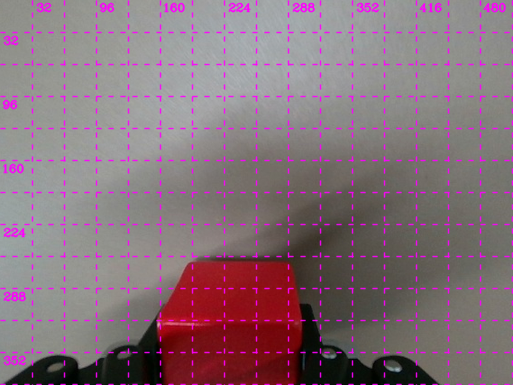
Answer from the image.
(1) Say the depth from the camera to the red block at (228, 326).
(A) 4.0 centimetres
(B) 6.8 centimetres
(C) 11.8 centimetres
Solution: C
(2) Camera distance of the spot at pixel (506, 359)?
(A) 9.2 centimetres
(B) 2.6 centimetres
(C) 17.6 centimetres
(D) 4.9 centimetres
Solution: C
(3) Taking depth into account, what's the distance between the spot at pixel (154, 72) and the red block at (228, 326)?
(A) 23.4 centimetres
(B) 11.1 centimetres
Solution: B
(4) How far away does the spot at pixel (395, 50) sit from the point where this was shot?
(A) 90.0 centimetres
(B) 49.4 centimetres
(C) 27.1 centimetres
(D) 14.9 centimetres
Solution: D
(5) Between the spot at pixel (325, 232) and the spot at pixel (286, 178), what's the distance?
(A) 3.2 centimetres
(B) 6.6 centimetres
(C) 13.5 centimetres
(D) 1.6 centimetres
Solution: A
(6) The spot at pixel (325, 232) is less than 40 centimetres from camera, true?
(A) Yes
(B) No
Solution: A
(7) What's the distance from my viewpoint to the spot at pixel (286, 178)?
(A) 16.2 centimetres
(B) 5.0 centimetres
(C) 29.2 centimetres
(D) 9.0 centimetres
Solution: A
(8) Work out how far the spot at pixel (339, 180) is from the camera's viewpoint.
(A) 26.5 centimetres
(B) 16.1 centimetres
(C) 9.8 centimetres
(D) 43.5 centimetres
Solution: B
